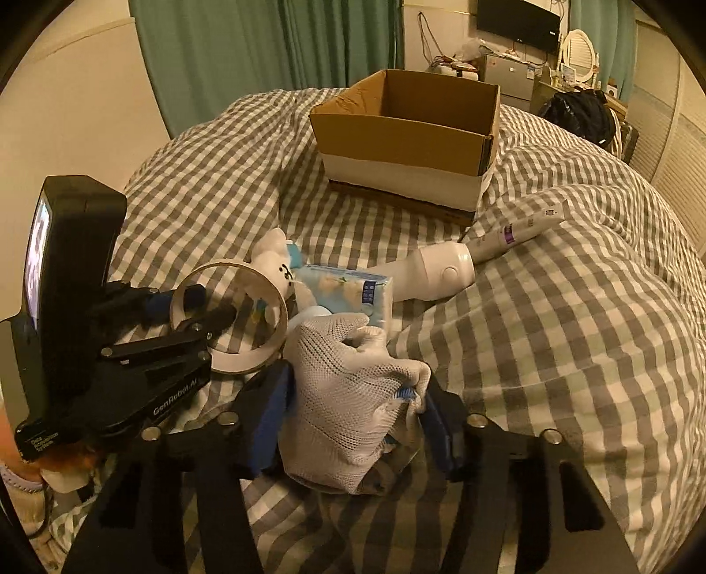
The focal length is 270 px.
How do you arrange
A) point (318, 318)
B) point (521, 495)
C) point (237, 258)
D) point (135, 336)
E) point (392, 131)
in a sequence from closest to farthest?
1. point (521, 495)
2. point (318, 318)
3. point (135, 336)
4. point (392, 131)
5. point (237, 258)

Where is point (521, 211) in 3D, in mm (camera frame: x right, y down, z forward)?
(158, -79, 210)

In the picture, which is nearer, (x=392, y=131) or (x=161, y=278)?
(x=161, y=278)

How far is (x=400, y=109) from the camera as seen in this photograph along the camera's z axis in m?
0.359

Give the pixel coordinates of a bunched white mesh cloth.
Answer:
(348, 389)

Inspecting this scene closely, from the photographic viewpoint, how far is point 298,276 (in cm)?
20.0

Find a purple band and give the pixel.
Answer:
(516, 232)

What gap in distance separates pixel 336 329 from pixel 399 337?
0.077 metres

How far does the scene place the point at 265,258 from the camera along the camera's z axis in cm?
19.7

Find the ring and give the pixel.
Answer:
(230, 318)

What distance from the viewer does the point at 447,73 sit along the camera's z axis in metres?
1.228

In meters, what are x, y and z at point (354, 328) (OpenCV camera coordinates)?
(0.001, 0.015, 0.121)

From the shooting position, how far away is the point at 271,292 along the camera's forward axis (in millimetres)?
187

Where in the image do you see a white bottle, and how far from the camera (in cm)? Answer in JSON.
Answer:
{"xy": [436, 274], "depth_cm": 18.7}

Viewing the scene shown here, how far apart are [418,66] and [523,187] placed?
6.808ft

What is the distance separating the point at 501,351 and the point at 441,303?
0.271ft

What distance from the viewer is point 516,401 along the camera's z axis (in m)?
0.087

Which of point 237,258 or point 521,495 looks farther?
point 237,258

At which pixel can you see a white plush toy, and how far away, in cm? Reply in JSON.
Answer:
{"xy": [276, 261], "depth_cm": 19.8}

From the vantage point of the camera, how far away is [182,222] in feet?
0.719

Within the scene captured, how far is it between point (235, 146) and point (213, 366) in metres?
0.270

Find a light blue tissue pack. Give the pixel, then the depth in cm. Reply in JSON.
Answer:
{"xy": [348, 291], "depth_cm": 18.0}

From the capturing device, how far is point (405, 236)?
255 mm
